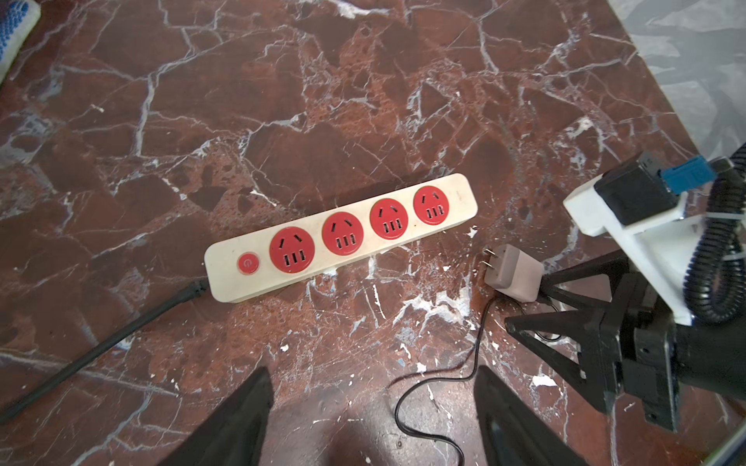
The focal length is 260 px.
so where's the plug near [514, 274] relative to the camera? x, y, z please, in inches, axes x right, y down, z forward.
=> [5.6, 1.5, 10.1]
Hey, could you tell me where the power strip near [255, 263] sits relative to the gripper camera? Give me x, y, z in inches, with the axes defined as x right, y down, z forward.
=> [-3.7, 0.9, 8.3]
